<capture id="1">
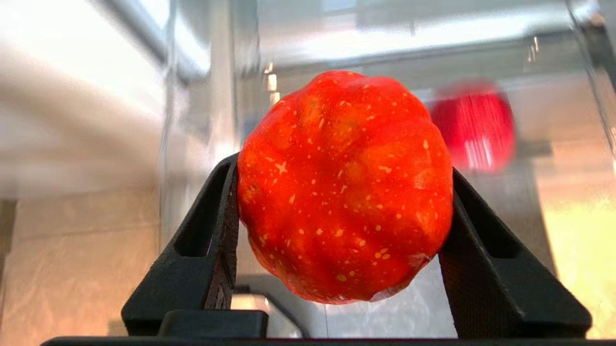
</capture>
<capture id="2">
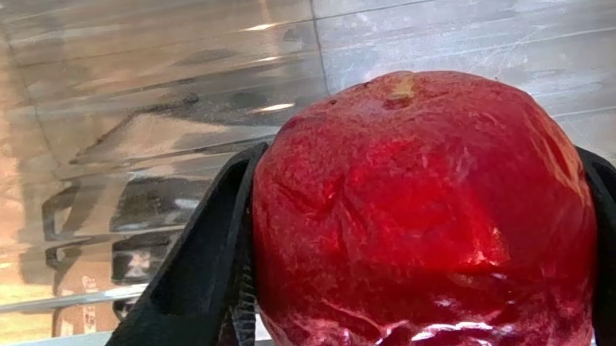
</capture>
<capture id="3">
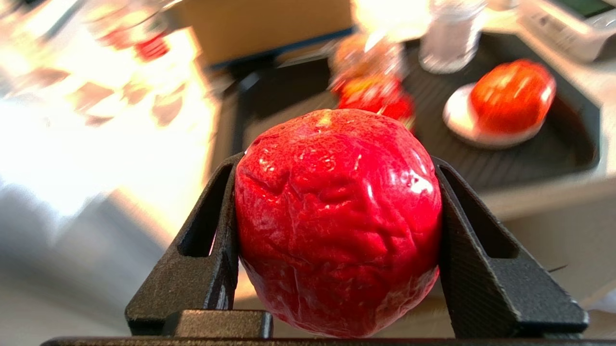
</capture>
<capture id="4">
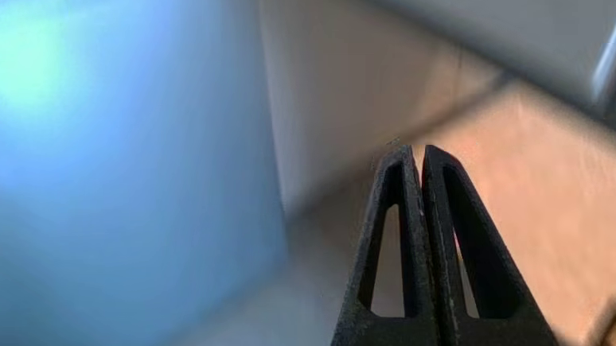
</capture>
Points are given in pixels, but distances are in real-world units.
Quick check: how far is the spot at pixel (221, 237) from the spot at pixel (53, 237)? about 299 millimeters
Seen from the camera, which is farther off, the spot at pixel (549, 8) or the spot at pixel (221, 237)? the spot at pixel (221, 237)
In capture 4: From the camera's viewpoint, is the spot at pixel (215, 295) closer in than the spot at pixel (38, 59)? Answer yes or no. no
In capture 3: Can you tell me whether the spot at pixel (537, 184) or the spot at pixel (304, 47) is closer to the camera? the spot at pixel (537, 184)
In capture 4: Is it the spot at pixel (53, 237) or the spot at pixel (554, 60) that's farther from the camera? the spot at pixel (53, 237)
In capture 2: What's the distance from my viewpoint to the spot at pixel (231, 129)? about 1067 millimeters
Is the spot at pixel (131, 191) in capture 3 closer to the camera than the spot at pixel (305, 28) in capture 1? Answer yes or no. no
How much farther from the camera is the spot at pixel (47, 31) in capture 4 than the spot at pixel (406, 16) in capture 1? 227 millimeters
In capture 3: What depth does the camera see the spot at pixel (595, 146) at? about 330 millimeters
